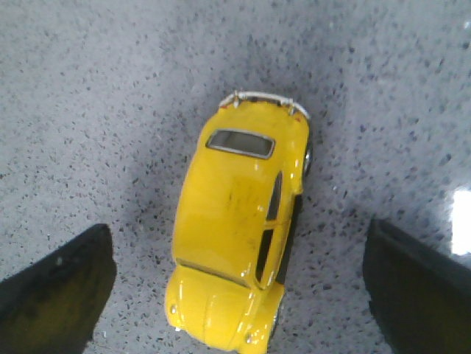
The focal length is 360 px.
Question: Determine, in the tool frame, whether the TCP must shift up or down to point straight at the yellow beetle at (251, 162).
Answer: up

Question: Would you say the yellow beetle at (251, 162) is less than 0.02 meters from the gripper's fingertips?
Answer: no

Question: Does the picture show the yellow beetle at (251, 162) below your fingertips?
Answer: no

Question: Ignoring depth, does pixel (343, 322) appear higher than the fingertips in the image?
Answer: no

